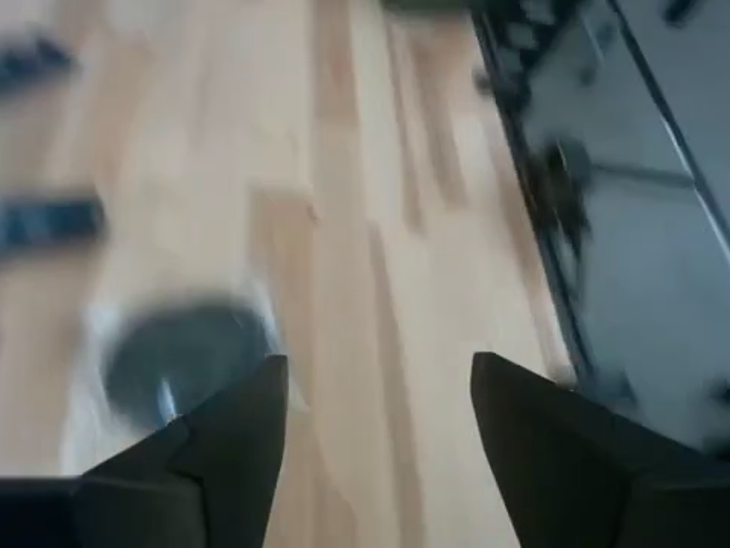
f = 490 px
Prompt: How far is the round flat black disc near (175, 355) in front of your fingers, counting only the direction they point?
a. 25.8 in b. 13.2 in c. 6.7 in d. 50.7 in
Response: c

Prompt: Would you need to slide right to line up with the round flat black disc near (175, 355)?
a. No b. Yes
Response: a

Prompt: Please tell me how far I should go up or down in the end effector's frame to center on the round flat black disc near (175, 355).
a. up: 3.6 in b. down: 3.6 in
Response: b

